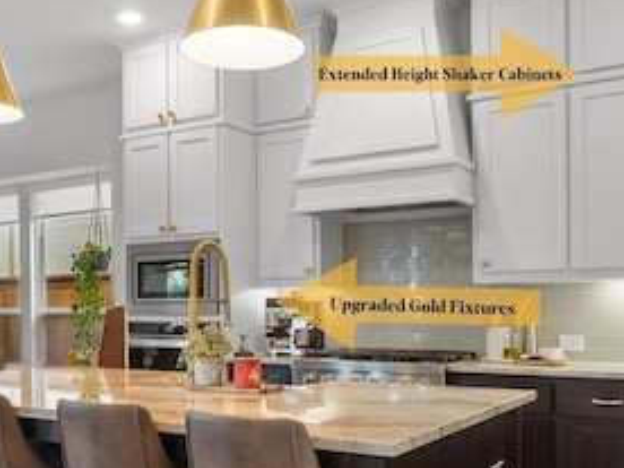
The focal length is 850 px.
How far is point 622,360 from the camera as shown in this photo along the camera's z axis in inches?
179

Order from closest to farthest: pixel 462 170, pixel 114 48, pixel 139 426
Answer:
pixel 139 426
pixel 462 170
pixel 114 48

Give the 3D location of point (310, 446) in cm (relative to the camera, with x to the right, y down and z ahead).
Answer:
(0, 48, 189)

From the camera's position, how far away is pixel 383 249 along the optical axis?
5.17 m

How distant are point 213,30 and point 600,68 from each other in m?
2.58

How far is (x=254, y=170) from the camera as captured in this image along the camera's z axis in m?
5.30

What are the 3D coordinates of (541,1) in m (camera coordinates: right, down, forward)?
(1.12, -1.14, 4.55)

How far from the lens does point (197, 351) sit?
291 centimetres

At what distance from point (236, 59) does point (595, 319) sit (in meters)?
2.73

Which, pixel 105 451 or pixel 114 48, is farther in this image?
pixel 114 48

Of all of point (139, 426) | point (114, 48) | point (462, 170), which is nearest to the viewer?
point (139, 426)

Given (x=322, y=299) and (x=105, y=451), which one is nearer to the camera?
(x=105, y=451)

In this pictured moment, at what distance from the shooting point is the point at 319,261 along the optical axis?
16.7 ft

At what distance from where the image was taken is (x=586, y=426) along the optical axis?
4007 mm

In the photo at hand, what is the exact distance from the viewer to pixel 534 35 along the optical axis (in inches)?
179

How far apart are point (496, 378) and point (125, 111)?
2886 mm

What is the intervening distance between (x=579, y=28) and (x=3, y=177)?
4.65 m

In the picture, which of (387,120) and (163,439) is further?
(387,120)

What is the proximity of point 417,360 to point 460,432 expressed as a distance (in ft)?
7.08

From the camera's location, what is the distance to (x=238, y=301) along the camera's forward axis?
5.23 metres

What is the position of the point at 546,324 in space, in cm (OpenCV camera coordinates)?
(124, 50, 473)

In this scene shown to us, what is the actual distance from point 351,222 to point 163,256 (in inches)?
46.2

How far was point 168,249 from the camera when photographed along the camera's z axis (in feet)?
17.3
